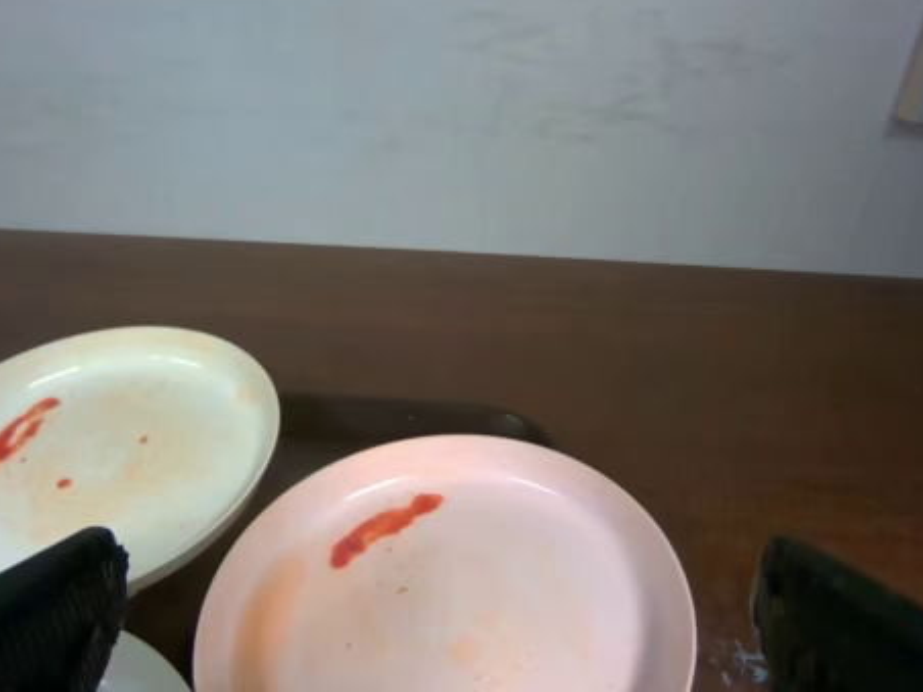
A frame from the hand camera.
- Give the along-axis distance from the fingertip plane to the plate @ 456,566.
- 153 mm
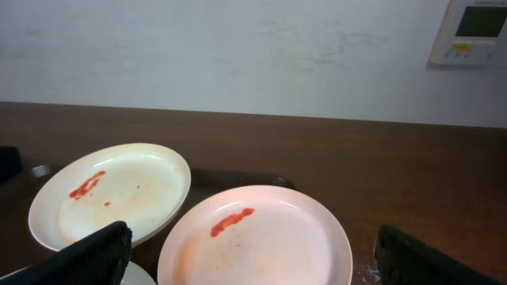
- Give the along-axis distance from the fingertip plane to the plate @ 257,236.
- 153 mm
